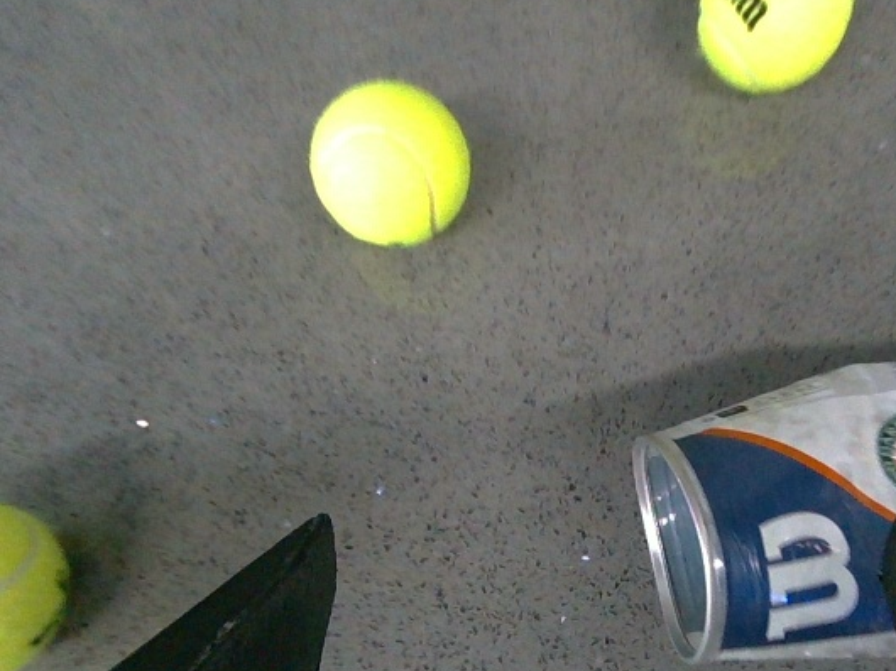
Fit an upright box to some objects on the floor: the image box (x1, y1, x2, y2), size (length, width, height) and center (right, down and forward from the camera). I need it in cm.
yellow tennis ball: [309, 81, 470, 245], [6.4, 5.5, 5.8], [-2.2, -6.7, 31.1] cm

